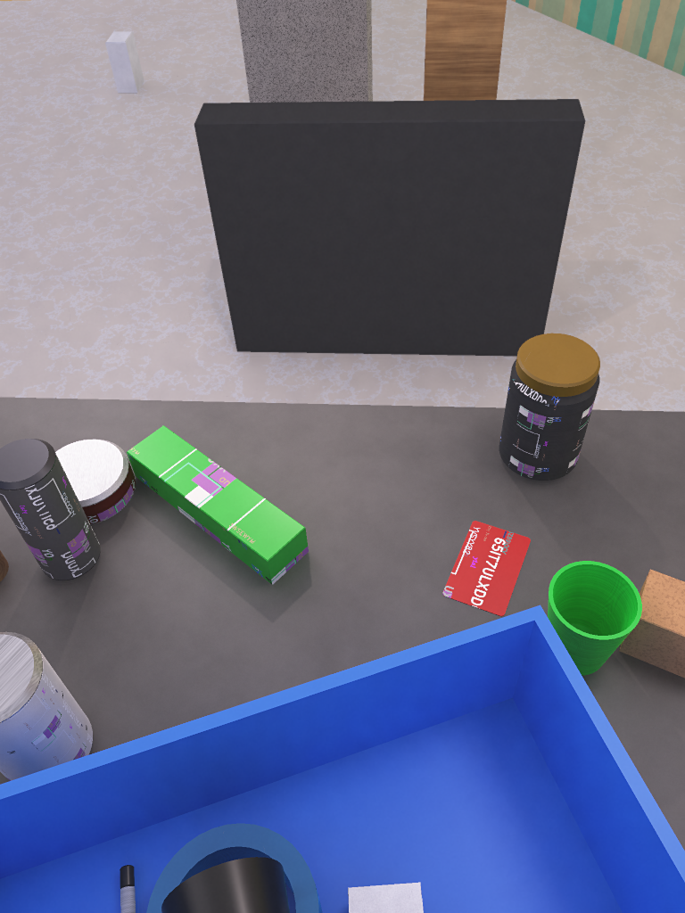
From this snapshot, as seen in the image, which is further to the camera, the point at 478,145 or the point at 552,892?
the point at 478,145

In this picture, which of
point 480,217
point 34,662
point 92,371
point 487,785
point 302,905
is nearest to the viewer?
point 302,905

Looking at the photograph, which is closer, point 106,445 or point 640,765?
point 640,765

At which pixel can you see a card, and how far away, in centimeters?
[487,568], 66.5 centimeters

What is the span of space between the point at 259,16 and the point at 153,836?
241.0 centimetres

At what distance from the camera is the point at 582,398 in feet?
2.131

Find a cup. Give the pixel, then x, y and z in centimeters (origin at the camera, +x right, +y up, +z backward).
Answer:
(592, 611), at (19.8, -12.2, -60.6)

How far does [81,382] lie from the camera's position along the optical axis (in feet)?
7.161

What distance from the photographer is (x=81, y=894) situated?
0.507 meters

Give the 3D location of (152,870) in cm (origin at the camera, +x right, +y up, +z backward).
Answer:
(-12.7, -27.9, -51.5)

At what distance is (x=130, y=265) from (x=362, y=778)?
91.08 inches

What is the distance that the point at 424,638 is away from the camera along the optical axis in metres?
0.624

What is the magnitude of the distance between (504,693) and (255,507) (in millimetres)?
258

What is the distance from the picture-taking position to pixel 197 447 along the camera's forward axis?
0.778m

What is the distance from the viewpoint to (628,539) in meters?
0.680

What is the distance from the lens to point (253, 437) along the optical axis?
78.3 cm

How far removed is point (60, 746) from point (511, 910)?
31.8 centimetres

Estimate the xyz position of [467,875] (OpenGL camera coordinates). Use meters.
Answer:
(0.083, -0.276, -0.505)

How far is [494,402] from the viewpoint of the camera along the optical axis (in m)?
2.059
